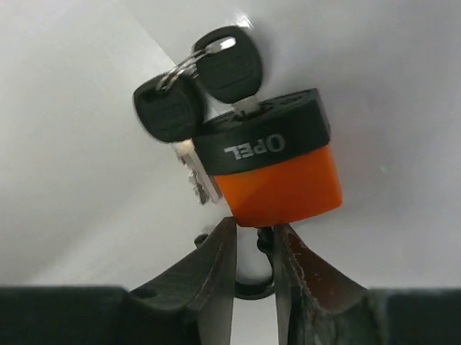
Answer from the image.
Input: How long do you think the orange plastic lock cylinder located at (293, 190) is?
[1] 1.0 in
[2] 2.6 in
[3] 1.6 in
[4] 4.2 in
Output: 3
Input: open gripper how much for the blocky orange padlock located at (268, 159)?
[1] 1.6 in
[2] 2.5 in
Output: 1
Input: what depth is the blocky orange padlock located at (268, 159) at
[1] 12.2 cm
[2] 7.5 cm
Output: 1
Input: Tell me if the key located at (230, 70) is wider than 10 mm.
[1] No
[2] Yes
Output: 2
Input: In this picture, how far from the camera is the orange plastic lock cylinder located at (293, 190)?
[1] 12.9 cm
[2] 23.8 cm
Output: 1
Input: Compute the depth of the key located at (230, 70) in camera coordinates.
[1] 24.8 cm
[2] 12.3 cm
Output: 2
